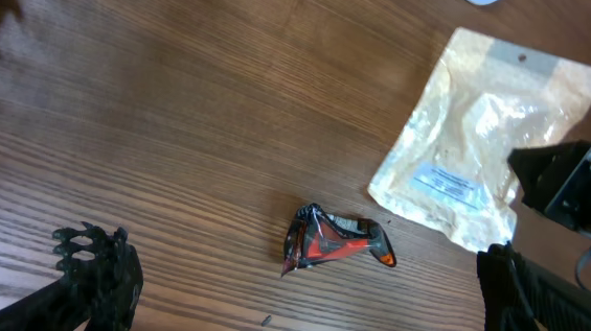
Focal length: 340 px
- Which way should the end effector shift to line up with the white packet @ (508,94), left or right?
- Right.
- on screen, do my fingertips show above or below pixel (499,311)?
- Above.
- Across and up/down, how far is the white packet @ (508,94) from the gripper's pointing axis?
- 20.2 cm to the right and 3.5 cm down.
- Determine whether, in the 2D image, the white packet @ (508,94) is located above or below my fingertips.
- Above.
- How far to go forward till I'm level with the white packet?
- 26.6 cm.
